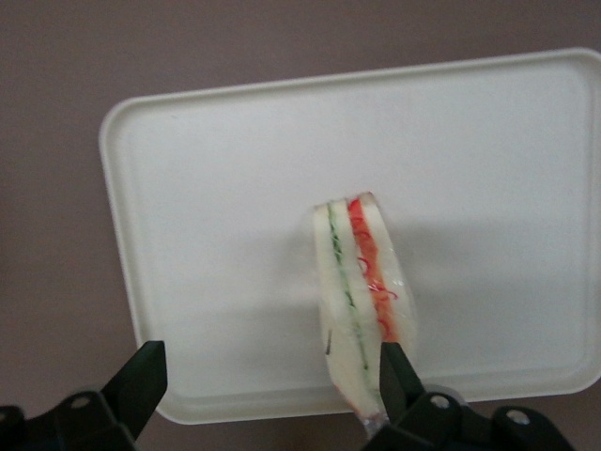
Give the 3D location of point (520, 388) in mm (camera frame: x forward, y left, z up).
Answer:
(306, -184, -134)

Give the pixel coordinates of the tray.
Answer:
(215, 187)

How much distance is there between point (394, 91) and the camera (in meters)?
0.270

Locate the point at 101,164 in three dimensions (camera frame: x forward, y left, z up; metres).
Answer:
(0.285, 0.158, 0.052)

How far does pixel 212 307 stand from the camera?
0.299 metres

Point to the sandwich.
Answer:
(361, 300)

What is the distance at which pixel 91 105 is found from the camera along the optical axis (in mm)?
277

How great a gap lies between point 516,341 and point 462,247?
0.311 ft

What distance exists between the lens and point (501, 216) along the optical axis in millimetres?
285

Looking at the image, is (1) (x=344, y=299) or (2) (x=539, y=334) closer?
(1) (x=344, y=299)

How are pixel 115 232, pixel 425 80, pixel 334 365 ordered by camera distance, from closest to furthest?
1. pixel 334 365
2. pixel 425 80
3. pixel 115 232

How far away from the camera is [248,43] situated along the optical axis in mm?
268

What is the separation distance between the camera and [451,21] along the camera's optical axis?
0.262 meters

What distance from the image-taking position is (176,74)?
0.272 m

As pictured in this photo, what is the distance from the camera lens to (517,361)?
304mm

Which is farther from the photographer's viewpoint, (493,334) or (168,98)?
(493,334)

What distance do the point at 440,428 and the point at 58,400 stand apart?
0.351 meters

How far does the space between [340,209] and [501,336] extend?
0.569ft

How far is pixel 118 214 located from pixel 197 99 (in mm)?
109
